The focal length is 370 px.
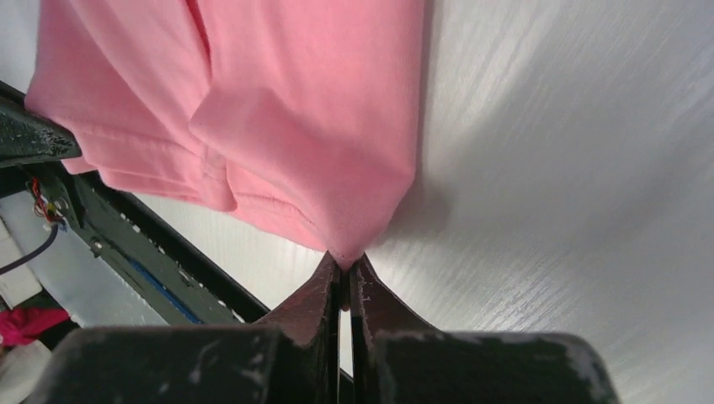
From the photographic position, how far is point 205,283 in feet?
0.93

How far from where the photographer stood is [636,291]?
103mm

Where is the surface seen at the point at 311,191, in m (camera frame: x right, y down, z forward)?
(-0.017, -0.005, 0.133)

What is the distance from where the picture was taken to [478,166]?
0.368 ft

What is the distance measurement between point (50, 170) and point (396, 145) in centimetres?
39.0

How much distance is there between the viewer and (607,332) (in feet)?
0.37

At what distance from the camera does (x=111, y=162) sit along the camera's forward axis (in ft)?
0.64

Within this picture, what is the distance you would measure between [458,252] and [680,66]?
3.13 inches

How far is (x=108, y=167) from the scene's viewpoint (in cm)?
19.6

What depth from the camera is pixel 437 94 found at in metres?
0.11

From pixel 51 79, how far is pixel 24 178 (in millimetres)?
287

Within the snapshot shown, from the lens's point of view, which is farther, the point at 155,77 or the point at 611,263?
the point at 155,77

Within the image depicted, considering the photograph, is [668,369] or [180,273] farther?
[180,273]

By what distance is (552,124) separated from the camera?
9.5cm

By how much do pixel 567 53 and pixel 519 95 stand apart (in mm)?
14

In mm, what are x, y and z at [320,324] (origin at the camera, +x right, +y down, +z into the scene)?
(-8, 24, 74)

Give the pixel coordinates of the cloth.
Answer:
[278, 109]

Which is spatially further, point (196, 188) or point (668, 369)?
point (196, 188)
